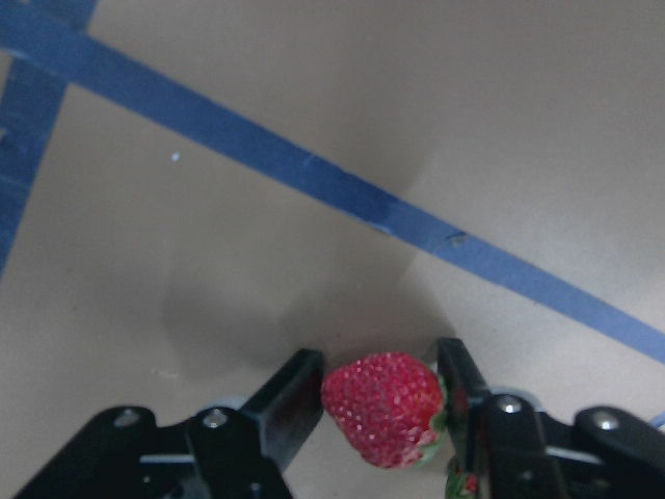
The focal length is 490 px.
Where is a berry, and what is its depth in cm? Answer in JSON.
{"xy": [384, 399], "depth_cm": 12.9}
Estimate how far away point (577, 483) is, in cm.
9.9
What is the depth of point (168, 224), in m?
0.11
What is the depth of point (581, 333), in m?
0.16
